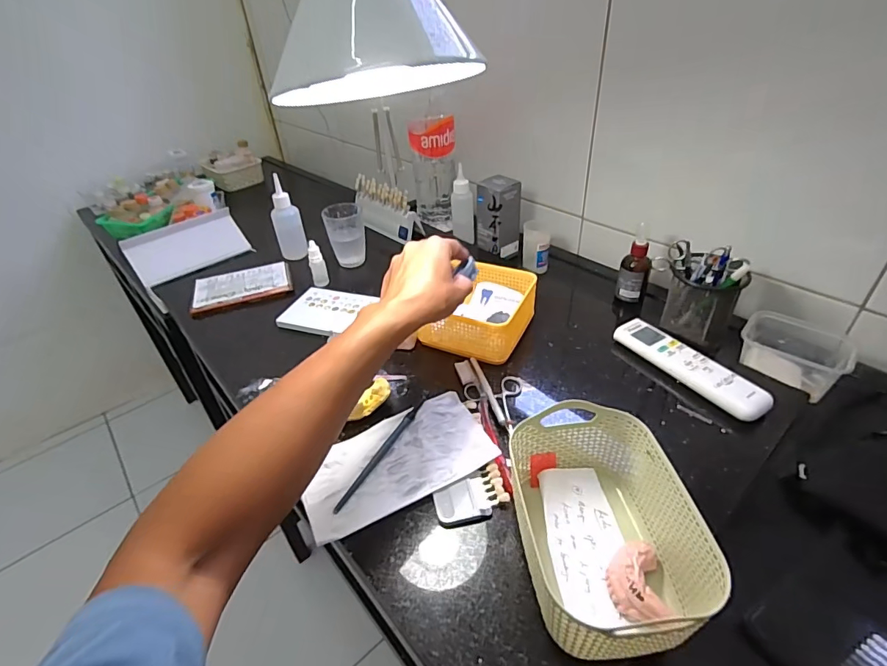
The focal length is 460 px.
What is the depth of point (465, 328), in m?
0.59
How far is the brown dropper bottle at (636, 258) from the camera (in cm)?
66.9
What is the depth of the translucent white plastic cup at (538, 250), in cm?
76.6
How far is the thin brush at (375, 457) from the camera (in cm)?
47.6
